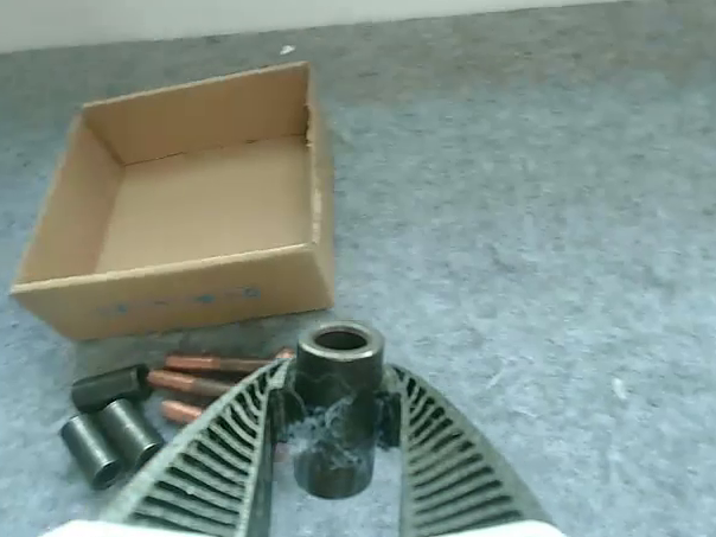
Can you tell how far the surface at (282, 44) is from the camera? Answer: 43.6 centimetres
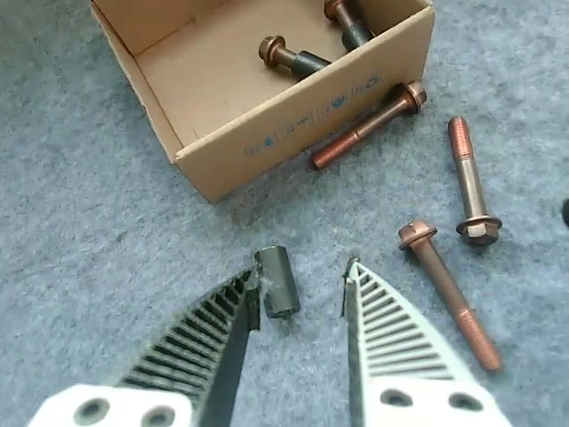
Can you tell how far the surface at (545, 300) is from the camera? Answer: 18.6 centimetres
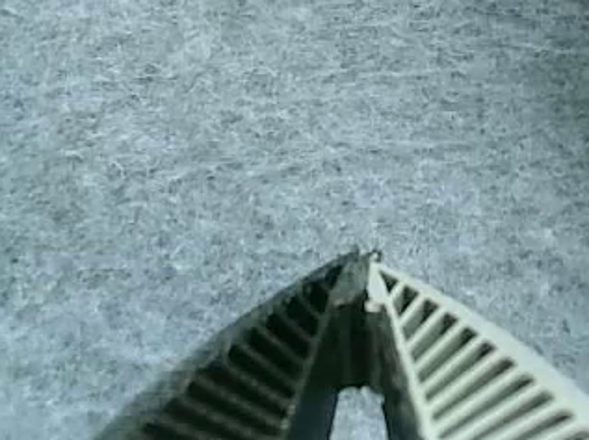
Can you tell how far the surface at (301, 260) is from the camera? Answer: 17.4 centimetres
